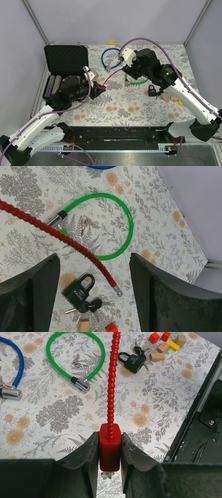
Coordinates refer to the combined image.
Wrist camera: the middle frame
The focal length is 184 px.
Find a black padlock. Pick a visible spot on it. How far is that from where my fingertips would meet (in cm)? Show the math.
Where the fingertips would meet: pixel (94, 255), depth ~ 14.9 cm
Black padlock: pixel (78, 289), depth ~ 45.1 cm
Forward = object depth - fingertip depth = 45.1 - 14.9 = 30.2 cm
Right of the fingertips ~ -4.1 cm
Down from the fingertips ~ 12.1 cm
Total distance = sqrt(forward**2 + right**2 + down**2) = sqrt(30.2**2 + (-4.1)**2 + 12.1**2) = 32.8 cm
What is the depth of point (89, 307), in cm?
47.9
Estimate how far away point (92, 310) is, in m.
0.482
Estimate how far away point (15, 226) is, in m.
0.412
